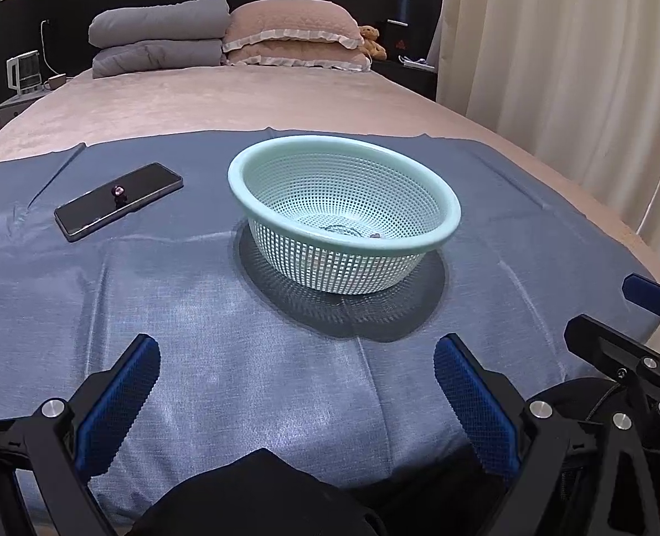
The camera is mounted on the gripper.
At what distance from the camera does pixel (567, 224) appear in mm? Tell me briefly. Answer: 460 mm or so.
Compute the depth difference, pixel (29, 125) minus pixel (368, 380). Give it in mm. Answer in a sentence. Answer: That's about 317 mm.
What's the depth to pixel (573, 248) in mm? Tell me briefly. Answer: Approximately 410 mm.
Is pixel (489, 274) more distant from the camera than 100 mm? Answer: yep
